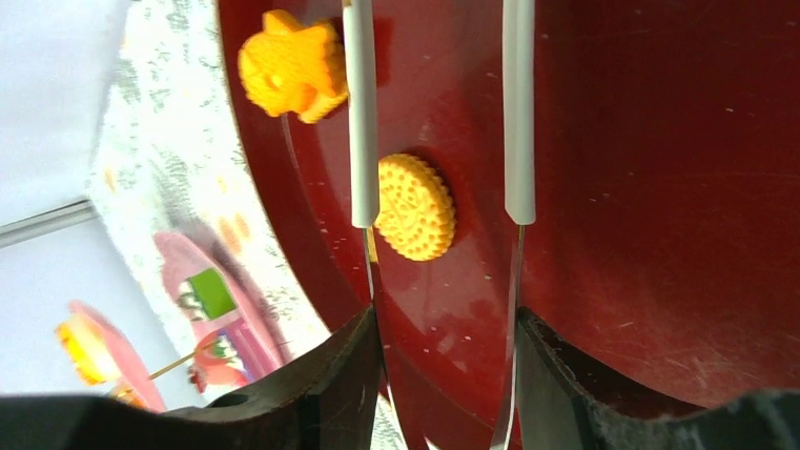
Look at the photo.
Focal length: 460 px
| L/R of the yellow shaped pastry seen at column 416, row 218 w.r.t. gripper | Left. |
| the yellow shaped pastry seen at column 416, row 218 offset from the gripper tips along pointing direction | 55 mm. |
